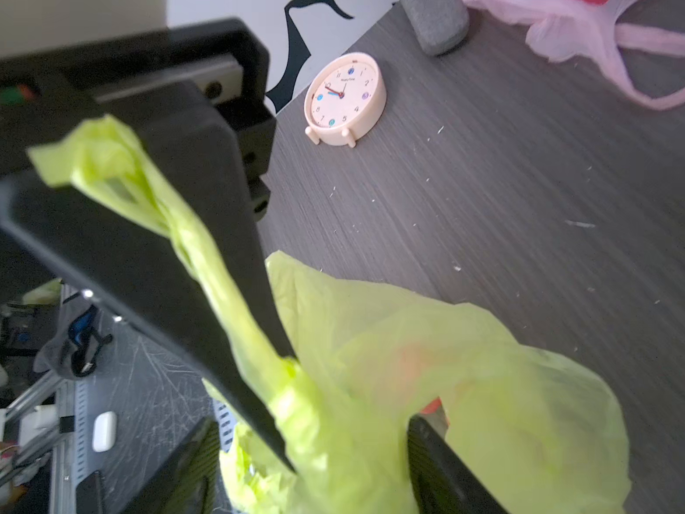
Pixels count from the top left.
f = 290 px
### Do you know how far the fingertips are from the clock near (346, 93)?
About 449 millimetres.

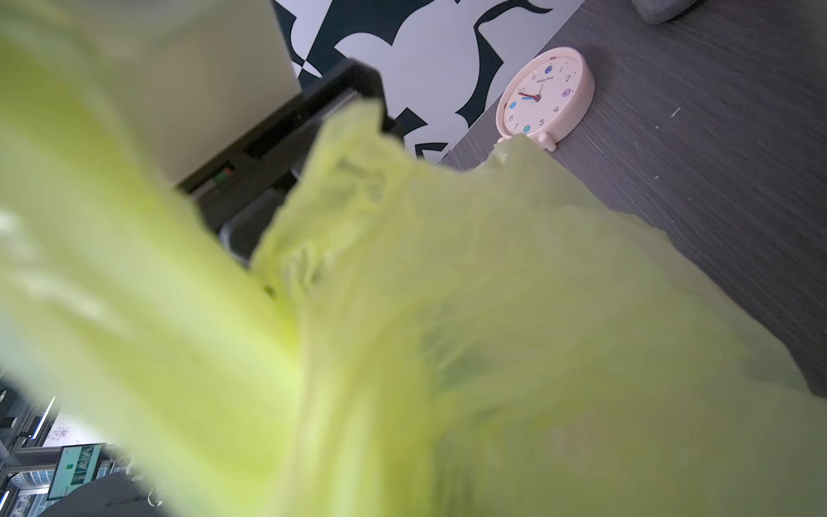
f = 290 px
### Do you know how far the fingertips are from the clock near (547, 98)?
About 442 millimetres.

